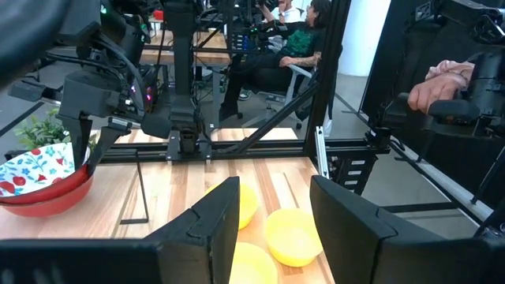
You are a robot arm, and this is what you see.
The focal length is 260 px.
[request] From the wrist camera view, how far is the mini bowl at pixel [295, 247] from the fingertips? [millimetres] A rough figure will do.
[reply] 437 millimetres
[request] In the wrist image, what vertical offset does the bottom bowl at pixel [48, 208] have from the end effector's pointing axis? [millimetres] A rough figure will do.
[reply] 127 millimetres down
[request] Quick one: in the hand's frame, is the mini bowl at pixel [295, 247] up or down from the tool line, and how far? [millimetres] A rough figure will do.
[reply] 305 millimetres down
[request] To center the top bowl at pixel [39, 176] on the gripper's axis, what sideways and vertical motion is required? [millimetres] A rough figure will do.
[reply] 324 millimetres left, 114 millimetres down
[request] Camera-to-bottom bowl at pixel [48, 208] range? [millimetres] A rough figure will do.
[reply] 313 millimetres
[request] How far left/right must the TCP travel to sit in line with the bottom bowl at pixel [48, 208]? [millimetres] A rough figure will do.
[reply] 266 millimetres left
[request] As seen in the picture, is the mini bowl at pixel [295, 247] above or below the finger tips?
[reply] below
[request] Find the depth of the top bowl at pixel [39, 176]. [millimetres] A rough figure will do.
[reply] 369 millimetres
